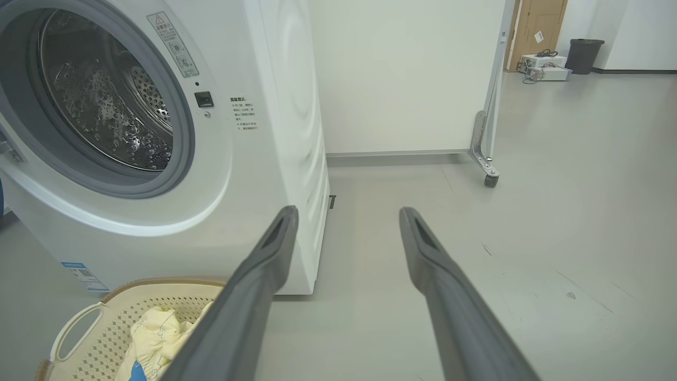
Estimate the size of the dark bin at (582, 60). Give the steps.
Physical size ≈ 27.6 cm
Edges: (580, 73), (587, 39)
Size in pixels = √((587 − 580)² + (73 − 39)²) = 35 px
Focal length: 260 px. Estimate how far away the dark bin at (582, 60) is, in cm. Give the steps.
Distance from the camera = focal length × physical size ÷ size in pixels = 260 × 27.6 ÷ 35 = 205.0 cm
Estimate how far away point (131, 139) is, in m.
0.558
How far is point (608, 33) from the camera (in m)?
2.112
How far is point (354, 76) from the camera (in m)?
0.910
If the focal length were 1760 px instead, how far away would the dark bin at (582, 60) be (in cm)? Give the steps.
Distance from the camera = focal length × physical size ÷ size in pixels = 1760 × 27.6 ÷ 35 = 1387.9 cm
